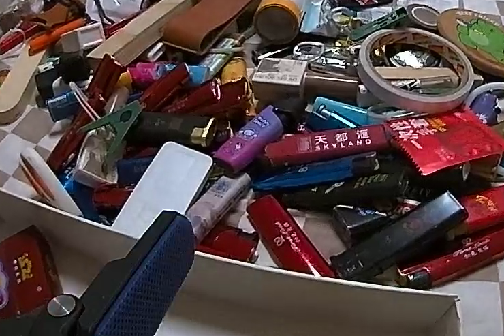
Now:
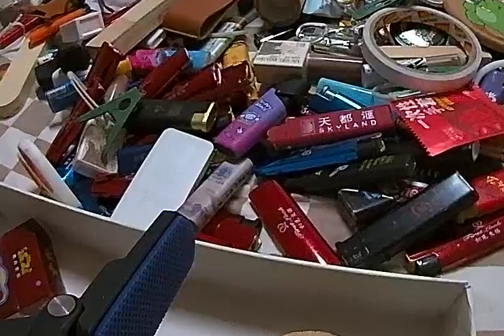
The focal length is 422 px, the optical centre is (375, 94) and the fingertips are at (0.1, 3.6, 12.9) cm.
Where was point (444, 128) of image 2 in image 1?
[435, 149]
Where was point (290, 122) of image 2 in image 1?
[287, 139]
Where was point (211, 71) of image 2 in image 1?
[210, 87]
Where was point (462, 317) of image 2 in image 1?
[451, 329]
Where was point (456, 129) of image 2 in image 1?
[448, 149]
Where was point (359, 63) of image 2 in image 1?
[355, 83]
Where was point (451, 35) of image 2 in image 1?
[445, 57]
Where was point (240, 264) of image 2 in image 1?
[238, 275]
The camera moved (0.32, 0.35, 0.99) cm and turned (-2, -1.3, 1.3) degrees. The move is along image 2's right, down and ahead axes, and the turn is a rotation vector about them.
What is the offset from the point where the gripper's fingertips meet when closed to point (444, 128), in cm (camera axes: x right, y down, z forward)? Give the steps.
Same point in image 1: (435, 149)
Lens distortion: small
With the camera's turn undone = (435, 149) rotated by (2, 1.3, -1.3) degrees = (446, 133)
Parallax in y = 133 - 128 = 5 px, too small to triangulate
Estimated depth ≈ 24.0 cm
Right of the camera = (x - centre x) × depth / focal length = (444 - 375) × 24.0 / 422 = 3.9 cm
Down from the camera = (y - centre y) × depth / focal length = (128 - 94) × 24.0 / 422 = 1.9 cm
From the fingertips = (right, down, depth) - fingertips = (3.9, 1.9, 24.0) - (0.1, 3.6, 12.9) = (3.8, -1.7, 11.1) cm
Would closing now pinch that exact spot? no
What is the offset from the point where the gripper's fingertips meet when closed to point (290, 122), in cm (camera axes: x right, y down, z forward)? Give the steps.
Same point in image 1: (287, 139)
Lens distortion: small
With the camera's turn undone = (287, 139) rotated by (2, 1.3, -1.3) degrees = (298, 126)
Parallax in x = 298 - 290 = 8 px, too small to triangulate
Estimated depth ≈ 26.6 cm
Right of the camera = (x - centre x) × depth / focal length = (290 - 375) × 26.6 / 422 = -5.4 cm
Down from the camera = (y - centre y) × depth / focal length = (122 - 94) × 26.6 / 422 = 1.8 cm
From the fingertips = (right, down, depth) - fingertips = (-5.4, 1.8, 26.6) - (0.1, 3.6, 12.9) = (-5.5, -1.8, 13.7) cm
Would closing now pinch that exact spot? no
